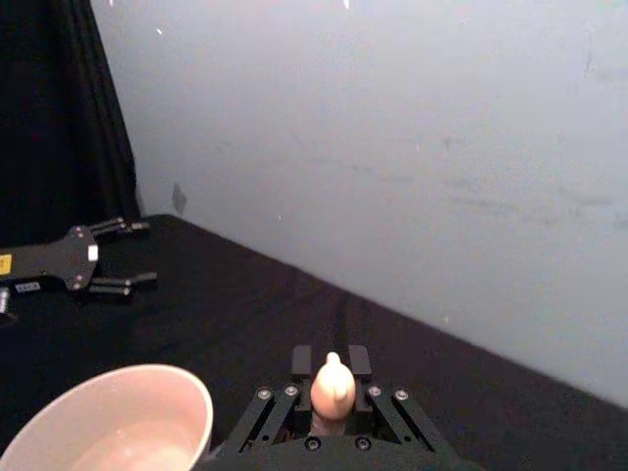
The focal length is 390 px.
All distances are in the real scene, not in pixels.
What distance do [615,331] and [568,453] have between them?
0.370 feet

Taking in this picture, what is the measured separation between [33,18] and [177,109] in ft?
1.30

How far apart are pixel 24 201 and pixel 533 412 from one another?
1.03 m

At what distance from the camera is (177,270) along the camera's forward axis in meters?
0.64

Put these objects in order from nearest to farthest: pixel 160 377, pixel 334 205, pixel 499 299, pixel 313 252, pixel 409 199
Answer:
pixel 160 377 < pixel 499 299 < pixel 409 199 < pixel 334 205 < pixel 313 252

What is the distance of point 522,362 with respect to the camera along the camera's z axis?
0.40 metres

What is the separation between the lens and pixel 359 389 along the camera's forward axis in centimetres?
14.0

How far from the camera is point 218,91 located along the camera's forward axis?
0.62 m

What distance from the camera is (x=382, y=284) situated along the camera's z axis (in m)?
0.51

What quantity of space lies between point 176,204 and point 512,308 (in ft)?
2.33

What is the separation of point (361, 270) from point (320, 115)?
21.2cm

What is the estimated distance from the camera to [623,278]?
318mm

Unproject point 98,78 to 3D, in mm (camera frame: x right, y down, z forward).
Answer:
(-485, -356, 870)

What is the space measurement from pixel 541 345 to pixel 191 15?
0.66 metres

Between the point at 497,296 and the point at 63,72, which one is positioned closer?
the point at 497,296

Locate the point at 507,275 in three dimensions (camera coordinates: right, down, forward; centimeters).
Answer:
(19.7, 4.0, 38.7)

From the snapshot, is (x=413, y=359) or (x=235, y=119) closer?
(x=413, y=359)

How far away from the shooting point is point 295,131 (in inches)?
20.94

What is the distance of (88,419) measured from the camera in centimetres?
29.6

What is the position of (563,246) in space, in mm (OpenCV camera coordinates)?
(225, 10, 342)

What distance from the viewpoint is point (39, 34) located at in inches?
32.14

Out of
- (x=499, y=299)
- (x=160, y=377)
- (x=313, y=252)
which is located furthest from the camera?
(x=313, y=252)

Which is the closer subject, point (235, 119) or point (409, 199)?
point (409, 199)
